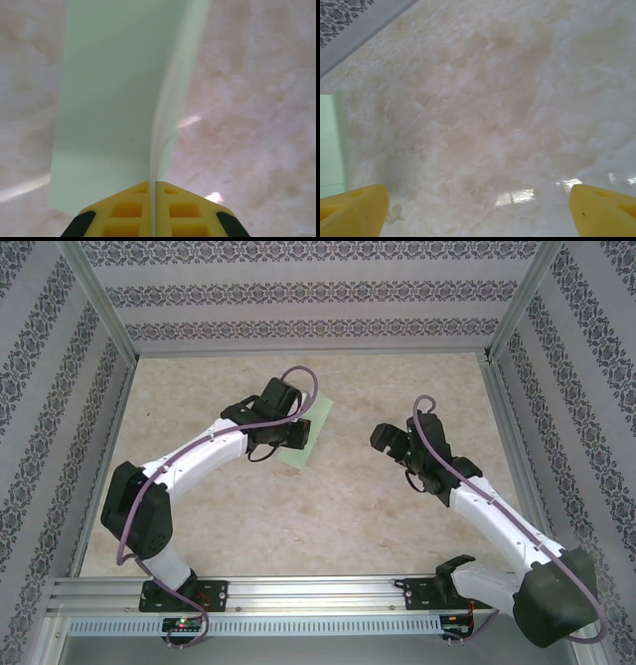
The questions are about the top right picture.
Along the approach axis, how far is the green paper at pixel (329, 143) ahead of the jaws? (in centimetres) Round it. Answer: 10
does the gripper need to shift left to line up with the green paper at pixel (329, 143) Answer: yes
